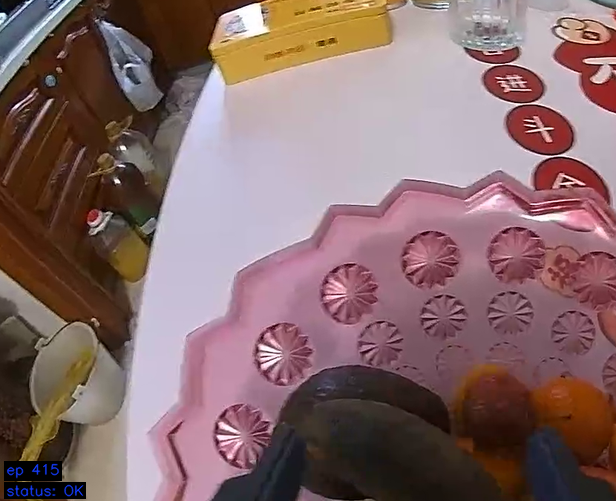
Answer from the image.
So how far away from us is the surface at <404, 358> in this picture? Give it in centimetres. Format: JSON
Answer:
{"result_cm": 21.8}
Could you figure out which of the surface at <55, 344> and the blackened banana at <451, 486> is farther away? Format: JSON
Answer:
{"result": "surface at <55, 344>"}
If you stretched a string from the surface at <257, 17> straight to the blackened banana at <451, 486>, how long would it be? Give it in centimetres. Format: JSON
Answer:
{"result_cm": 47.4}
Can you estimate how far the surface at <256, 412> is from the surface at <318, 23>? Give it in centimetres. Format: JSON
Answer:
{"result_cm": 37.2}
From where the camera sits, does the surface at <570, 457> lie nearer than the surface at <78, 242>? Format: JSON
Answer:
{"result": true}
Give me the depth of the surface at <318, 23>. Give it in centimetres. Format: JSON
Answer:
{"result_cm": 41.8}
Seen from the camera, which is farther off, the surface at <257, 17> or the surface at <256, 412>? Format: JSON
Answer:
{"result": "surface at <257, 17>"}
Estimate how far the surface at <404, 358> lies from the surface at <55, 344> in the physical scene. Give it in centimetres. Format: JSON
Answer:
{"result_cm": 118.1}
